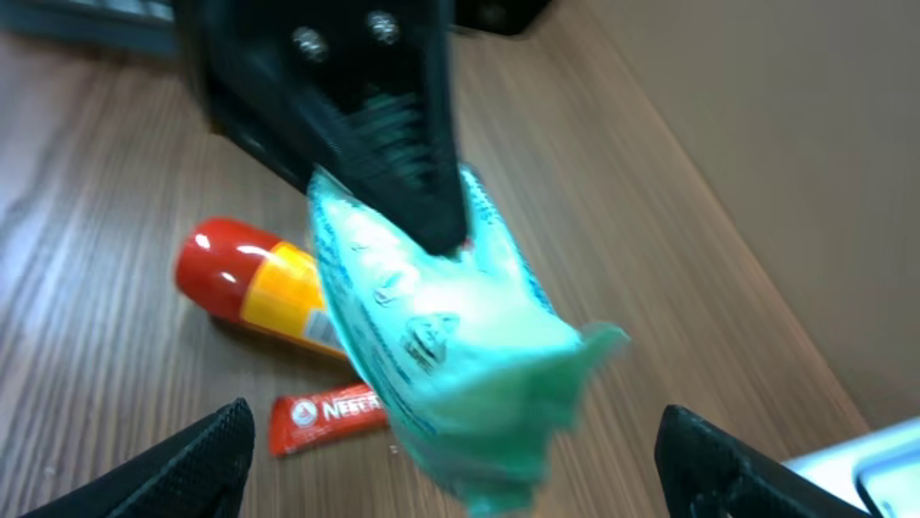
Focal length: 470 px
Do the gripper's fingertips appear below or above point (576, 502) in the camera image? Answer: above
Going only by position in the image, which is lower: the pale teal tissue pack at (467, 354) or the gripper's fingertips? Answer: the gripper's fingertips
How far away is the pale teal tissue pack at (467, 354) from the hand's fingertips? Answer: 24 millimeters
